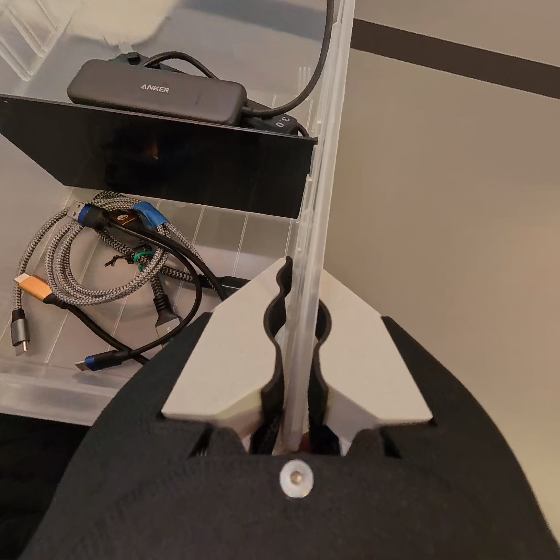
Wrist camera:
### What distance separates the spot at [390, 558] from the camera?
Around 3.8 centimetres.

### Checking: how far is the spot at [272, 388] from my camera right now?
Around 7.0 centimetres.

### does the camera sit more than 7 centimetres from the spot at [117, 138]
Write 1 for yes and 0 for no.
1

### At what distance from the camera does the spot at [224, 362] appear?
Around 7.7 centimetres.

